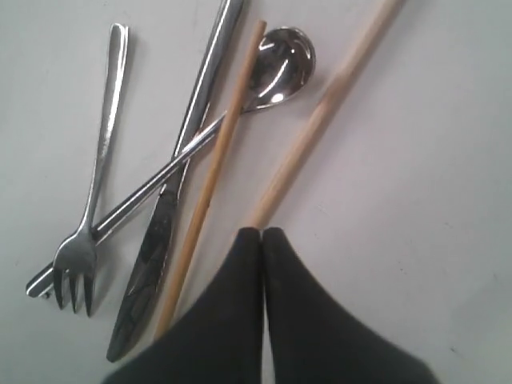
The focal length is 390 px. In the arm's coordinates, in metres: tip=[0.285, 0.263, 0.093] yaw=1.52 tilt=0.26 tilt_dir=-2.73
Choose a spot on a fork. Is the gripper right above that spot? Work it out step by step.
Fork: pixel (96, 184)
Going straight down, the gripper lands at: (270, 215)
Error right in the image ~ -0.095 m
Error up in the image ~ 0.013 m
Image right, in the arm's axes = (cos(yaw), sin(yaw)) = (cos(1.52), sin(1.52)) = (0.051, 0.999)
Image up, in the arm's axes = (-sin(yaw), cos(yaw)) = (-0.999, 0.051)
Move = error right * image right + error up * image up = -0.095 * (0.051, 0.999) + 0.013 * (-0.999, 0.051) = (-0.018, -0.094) m
Target = tip + move = (0.285, 0.263) + (-0.018, -0.094) = (0.267, 0.169) m
Distance to move = sqrt((-0.018)**2 + (-0.094)**2) = 0.096 m
Lined up (within 0.02 m)? 0.096 >= 0.02, so no
